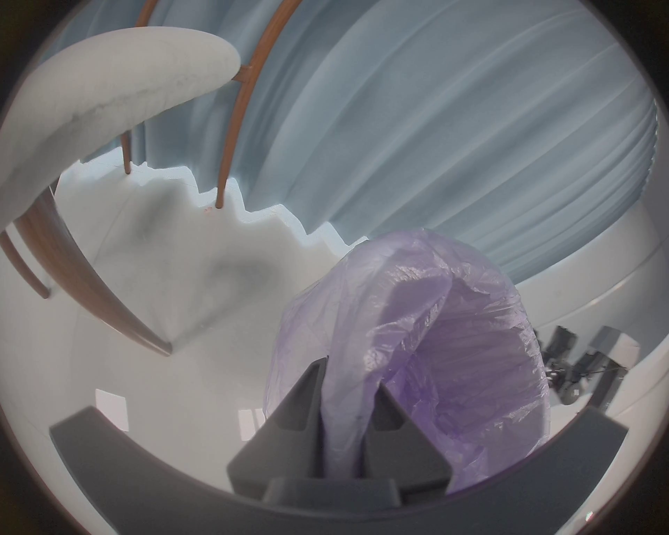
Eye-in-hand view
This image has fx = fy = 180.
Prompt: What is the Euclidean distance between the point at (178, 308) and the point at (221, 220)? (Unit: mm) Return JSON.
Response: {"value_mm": 284}

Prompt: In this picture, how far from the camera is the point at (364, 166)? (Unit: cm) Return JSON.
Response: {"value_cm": 40}

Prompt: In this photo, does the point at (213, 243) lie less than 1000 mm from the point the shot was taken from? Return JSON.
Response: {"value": true}

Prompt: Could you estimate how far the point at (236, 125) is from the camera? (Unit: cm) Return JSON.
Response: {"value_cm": 28}

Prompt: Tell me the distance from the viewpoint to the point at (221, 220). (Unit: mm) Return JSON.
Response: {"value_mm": 480}

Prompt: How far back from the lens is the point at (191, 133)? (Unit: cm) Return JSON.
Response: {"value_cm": 32}

